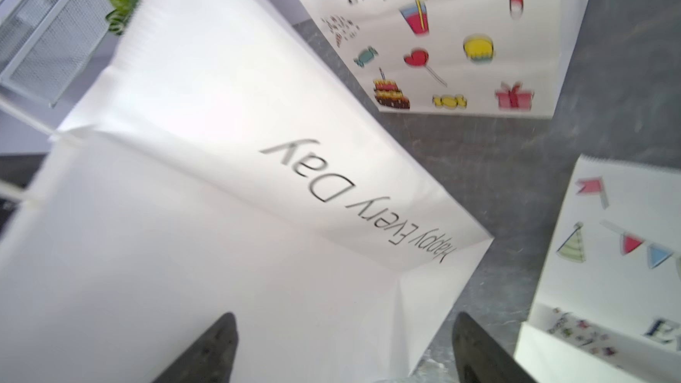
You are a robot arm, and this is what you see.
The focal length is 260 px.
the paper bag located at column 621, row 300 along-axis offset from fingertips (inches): 2.5
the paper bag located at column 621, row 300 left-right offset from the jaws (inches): right 7.5
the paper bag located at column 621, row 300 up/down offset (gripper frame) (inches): down 2.3
